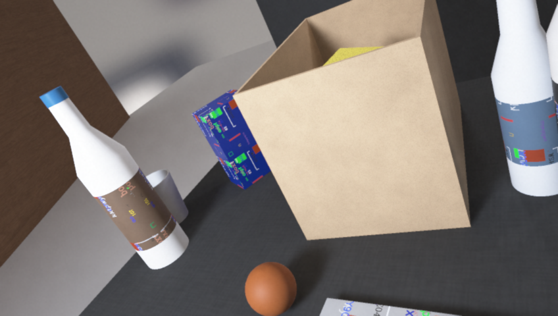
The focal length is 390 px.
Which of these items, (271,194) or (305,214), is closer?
(305,214)

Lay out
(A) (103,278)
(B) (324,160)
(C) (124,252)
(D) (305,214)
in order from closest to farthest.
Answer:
1. (B) (324,160)
2. (D) (305,214)
3. (A) (103,278)
4. (C) (124,252)

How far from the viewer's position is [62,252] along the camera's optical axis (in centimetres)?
244.9

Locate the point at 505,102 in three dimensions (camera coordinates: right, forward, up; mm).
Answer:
(225, 385, 55)

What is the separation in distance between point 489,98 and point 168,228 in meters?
0.553

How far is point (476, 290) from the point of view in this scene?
0.359 m

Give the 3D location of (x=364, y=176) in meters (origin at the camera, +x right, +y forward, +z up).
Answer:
(0.095, 0.432, -0.021)

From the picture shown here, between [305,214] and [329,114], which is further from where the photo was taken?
[305,214]

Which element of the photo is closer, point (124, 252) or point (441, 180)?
point (441, 180)

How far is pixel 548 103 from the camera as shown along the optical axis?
366 mm

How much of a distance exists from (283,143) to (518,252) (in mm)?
259

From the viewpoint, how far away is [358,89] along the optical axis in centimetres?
37.6

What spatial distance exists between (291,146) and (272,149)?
24 mm

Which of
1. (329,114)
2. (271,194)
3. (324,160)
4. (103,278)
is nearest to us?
(329,114)

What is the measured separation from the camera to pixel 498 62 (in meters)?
0.377

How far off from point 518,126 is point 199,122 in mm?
491

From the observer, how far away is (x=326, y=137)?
419 mm

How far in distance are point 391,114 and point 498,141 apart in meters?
0.239

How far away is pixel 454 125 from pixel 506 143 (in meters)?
0.068

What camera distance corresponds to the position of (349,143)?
1.359ft

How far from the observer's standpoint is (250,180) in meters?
0.716

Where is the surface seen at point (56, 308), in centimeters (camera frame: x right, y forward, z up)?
(-109.8, 191.6, -74.1)

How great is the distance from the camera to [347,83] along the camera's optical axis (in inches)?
14.84
